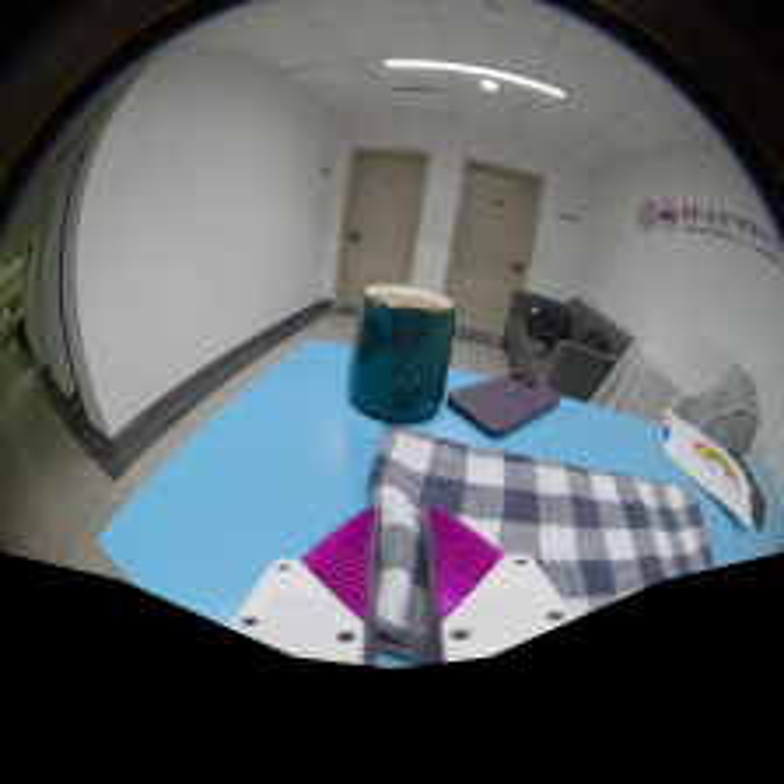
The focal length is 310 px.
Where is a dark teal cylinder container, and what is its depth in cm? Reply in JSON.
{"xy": [404, 351], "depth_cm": 26.6}
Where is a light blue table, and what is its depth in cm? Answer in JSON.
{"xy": [246, 474], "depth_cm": 21.5}
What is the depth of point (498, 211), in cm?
297.3
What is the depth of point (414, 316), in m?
0.25
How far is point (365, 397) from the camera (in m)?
0.30
